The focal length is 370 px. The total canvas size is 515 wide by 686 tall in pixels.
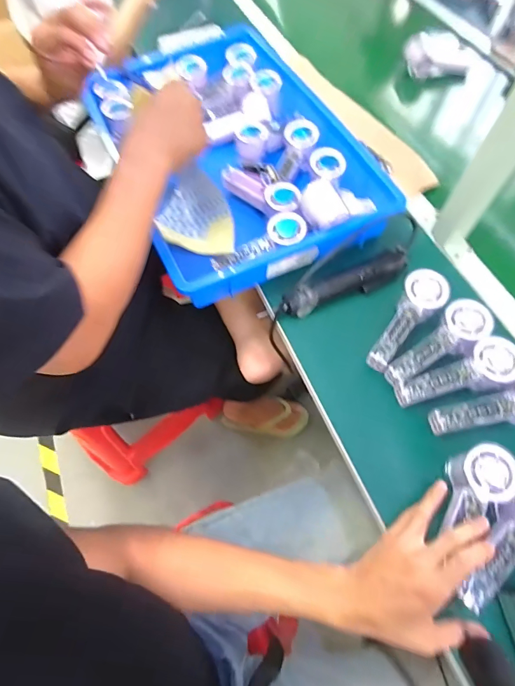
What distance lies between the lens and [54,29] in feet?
1.472

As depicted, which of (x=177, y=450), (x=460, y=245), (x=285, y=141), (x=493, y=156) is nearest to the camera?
(x=493, y=156)

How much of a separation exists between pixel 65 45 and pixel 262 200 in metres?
0.315

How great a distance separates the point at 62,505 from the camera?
1162 mm

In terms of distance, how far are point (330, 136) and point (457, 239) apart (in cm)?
27.8

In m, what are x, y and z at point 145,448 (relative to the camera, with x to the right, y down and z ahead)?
(-0.319, 0.299, 1.050)

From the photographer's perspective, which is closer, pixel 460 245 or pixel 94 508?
pixel 460 245

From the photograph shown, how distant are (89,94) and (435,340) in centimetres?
73.8

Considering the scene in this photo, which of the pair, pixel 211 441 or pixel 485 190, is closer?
pixel 485 190

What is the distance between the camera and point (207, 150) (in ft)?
2.253

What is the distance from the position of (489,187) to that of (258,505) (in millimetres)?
557

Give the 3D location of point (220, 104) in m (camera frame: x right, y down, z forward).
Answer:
(-0.075, -0.481, 0.745)

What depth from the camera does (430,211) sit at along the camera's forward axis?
0.635 metres

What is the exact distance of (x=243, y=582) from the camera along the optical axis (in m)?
0.377

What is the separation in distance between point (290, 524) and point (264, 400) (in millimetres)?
704

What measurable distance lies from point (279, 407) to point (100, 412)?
72.8 cm

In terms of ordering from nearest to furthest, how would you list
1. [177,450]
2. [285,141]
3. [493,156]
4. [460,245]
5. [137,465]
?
1. [493,156]
2. [460,245]
3. [285,141]
4. [137,465]
5. [177,450]

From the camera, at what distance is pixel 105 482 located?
46.55 inches

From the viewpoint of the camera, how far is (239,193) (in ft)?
2.027

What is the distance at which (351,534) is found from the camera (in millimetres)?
531

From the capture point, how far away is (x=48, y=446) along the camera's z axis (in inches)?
48.17

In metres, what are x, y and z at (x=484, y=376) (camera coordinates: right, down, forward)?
(0.278, 0.041, 0.452)

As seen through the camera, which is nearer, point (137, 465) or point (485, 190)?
point (485, 190)
